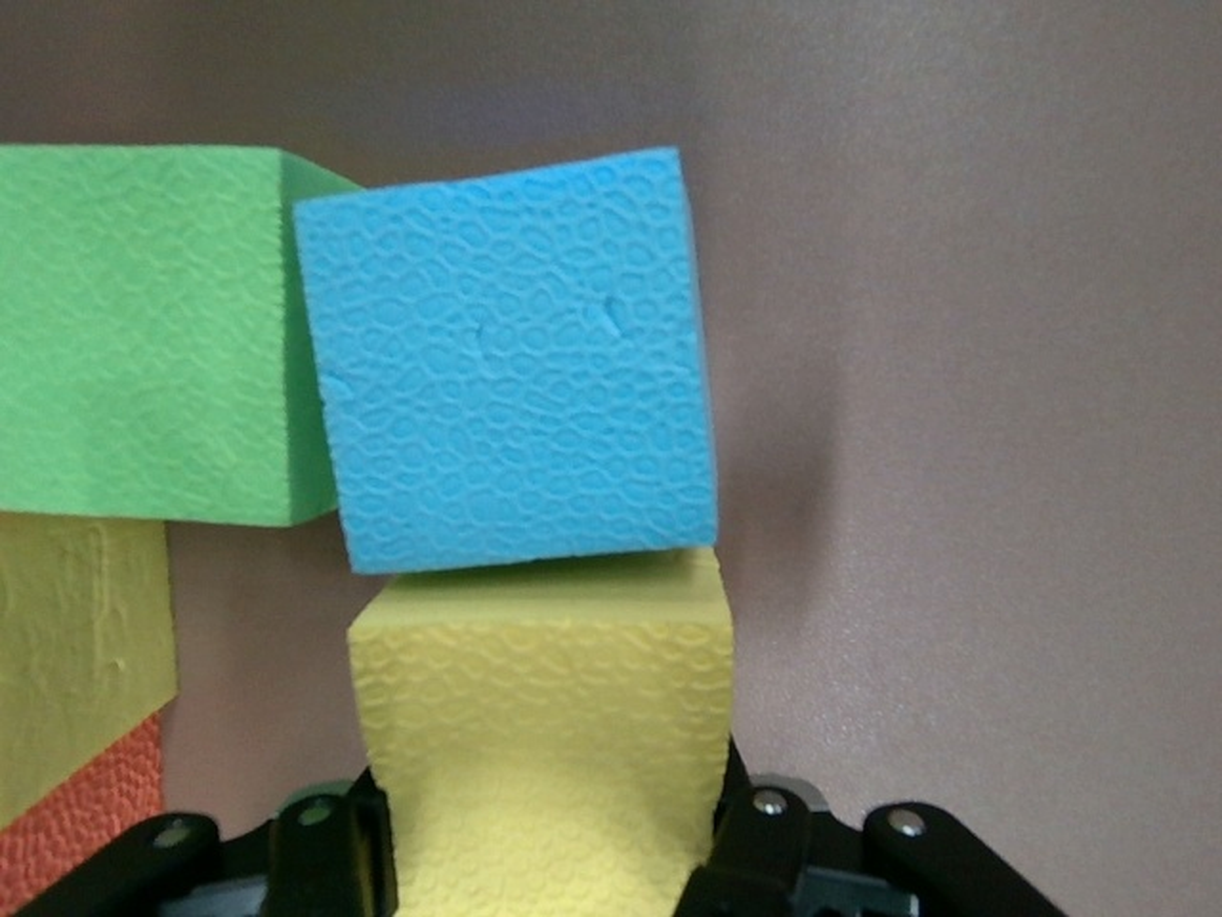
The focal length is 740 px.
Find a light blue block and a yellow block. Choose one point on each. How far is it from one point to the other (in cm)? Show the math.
Light blue block: at (506, 319), depth ≈ 10.9 cm
Yellow block: at (545, 702), depth ≈ 11.0 cm
Difference in the image plane ≈ 5.7 cm
Depth difference = 11.0 - 10.9 = 0.1 cm
Total distance = √(difference in the image plane² + depth difference²) = √(5.7² + 0.1²) = 5.7 cm
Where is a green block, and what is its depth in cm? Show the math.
Pixel: (159, 386)
Edges: (177, 148), (177, 518)
Apparent span = 518 - 148 = 370 px
Actual span ≈ 5.8 cm
Depth = focal length × actual span / apparent span = 740 × 5.8 / 370 = 11.6 cm
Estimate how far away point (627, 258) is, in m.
0.10
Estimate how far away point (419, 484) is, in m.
0.11
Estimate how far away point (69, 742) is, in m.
0.16
